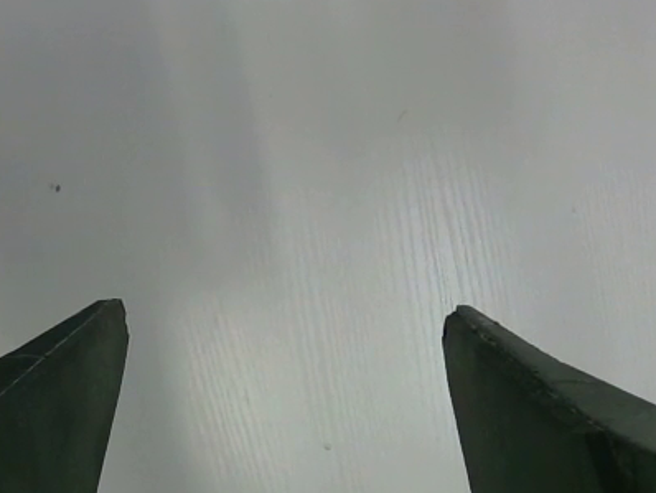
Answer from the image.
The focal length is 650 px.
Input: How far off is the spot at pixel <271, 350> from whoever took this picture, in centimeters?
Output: 32.7 cm
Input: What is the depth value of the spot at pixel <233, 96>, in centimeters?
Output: 31.1 cm
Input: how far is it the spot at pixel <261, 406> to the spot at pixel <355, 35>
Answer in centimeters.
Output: 19.4 cm
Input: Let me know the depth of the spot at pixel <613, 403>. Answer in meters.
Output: 0.093 m
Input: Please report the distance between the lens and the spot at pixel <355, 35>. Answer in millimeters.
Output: 325 mm
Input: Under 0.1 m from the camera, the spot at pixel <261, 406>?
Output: No
